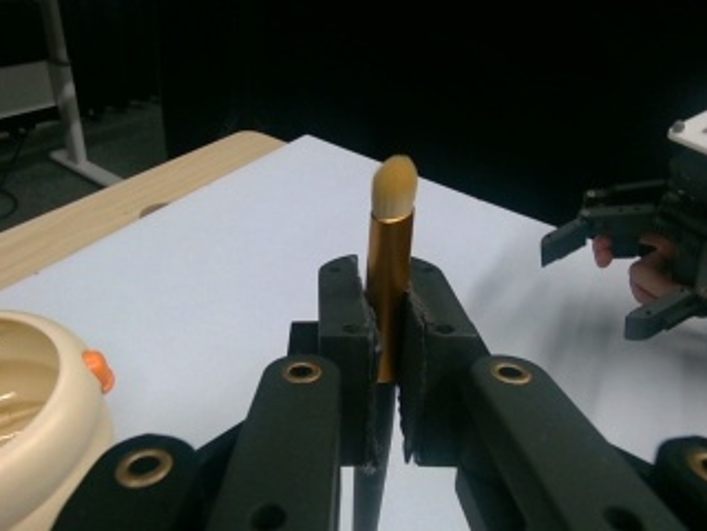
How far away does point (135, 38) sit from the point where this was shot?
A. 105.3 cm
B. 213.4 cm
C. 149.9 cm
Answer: B
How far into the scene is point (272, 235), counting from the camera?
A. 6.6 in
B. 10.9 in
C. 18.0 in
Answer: C
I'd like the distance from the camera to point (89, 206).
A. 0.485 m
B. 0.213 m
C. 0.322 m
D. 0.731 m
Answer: A
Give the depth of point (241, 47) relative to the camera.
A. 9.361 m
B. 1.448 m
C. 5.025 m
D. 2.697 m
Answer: B
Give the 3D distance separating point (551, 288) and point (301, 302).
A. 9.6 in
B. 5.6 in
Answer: A
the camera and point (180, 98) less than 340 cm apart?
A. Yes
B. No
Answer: A
